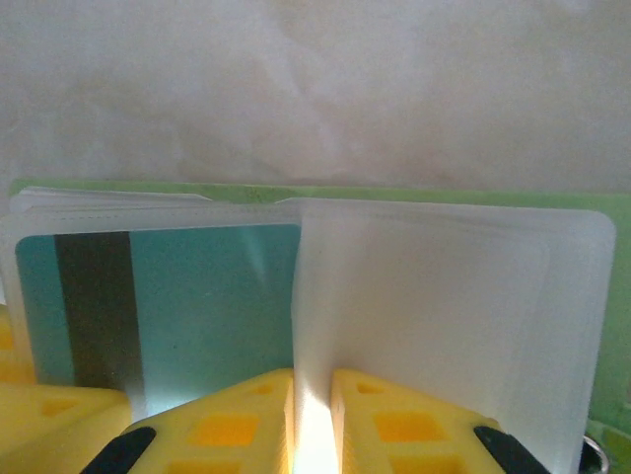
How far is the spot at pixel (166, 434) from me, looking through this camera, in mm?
It's roughly 61 millimetres from the lens.

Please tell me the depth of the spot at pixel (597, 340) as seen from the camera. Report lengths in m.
I'd say 0.071 metres.

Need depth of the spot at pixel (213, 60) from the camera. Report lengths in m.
Depth: 0.087 metres.

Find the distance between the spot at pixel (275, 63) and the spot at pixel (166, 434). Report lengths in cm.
Approximately 7.4 centimetres.

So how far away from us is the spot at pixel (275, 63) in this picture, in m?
Roughly 0.083 metres from the viewpoint.

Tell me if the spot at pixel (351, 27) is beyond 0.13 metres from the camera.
no

